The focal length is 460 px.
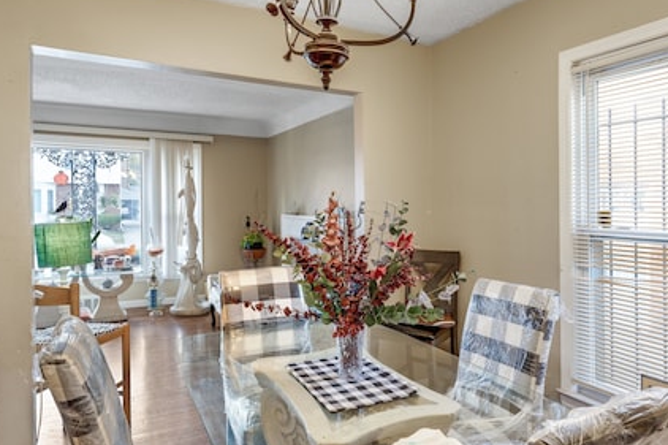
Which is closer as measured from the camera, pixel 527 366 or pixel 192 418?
pixel 527 366

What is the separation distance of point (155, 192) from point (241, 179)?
1.12 m

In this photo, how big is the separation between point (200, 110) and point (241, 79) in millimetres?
3212

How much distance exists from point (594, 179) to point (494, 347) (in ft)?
3.21

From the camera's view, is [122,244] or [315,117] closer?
[315,117]

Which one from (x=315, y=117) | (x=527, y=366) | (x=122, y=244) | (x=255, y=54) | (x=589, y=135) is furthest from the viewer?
(x=122, y=244)

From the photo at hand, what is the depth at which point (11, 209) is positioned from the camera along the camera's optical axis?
2.21 metres

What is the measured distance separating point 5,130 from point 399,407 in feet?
6.92

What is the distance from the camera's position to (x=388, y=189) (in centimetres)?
313

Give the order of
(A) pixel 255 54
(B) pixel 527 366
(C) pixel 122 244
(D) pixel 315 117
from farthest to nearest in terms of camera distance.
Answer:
(C) pixel 122 244 > (D) pixel 315 117 > (A) pixel 255 54 > (B) pixel 527 366

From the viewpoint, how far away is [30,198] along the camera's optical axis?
2257 mm

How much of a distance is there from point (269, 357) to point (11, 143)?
1.55 meters

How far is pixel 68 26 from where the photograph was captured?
2.25 meters

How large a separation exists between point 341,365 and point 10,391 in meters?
1.65

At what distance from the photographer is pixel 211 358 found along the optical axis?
2225 mm

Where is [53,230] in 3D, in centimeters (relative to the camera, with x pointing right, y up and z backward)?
(-178, -4, -305)

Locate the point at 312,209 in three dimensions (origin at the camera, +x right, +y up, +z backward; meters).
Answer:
(-0.23, 0.16, -5.27)

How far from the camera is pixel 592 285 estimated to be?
86.9 inches

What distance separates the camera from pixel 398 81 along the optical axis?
3131mm

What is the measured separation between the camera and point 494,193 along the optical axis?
2.72m

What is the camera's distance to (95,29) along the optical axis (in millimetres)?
2299

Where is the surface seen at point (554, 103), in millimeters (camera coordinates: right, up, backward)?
(1156, 621, -2306)

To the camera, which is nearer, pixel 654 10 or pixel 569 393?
pixel 654 10
